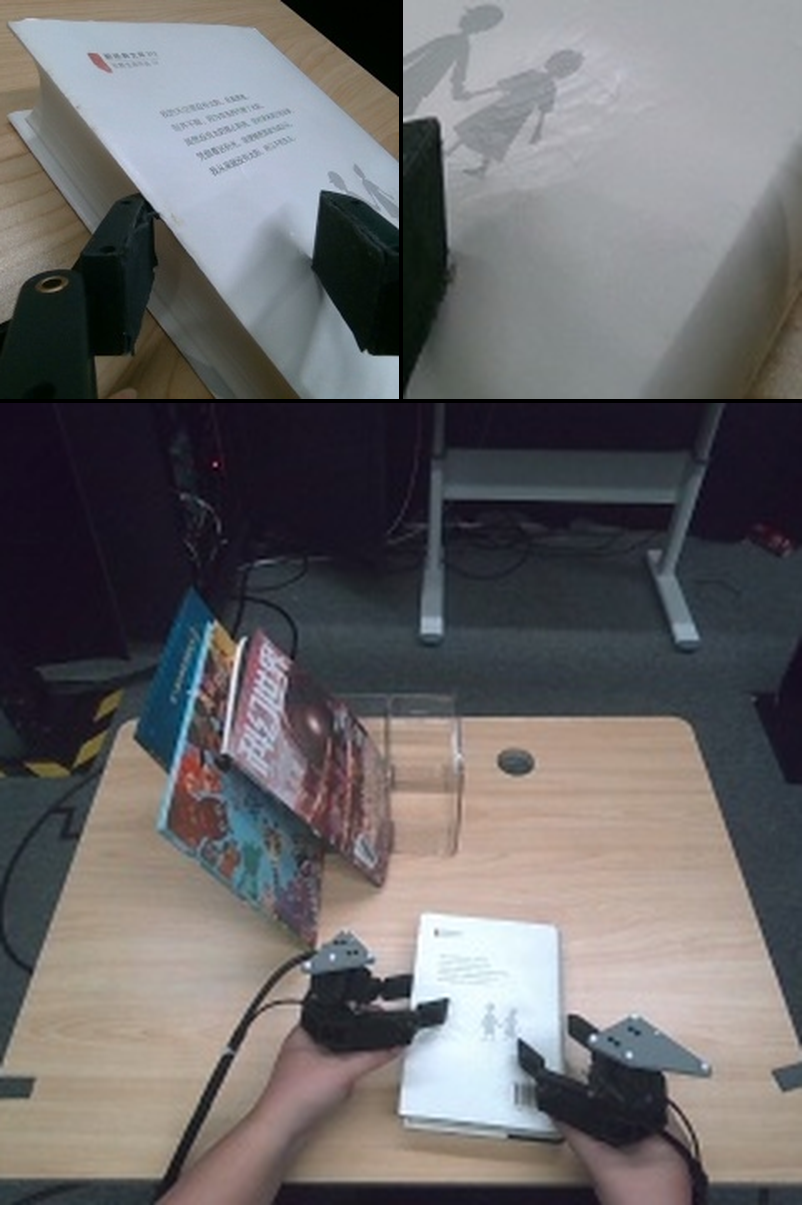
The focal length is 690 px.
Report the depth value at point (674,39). about 12.6 centimetres
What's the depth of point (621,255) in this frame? about 9.6 centimetres
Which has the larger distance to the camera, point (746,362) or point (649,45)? point (649,45)
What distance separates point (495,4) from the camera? about 14.4 centimetres
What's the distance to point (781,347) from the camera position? about 13.5 centimetres
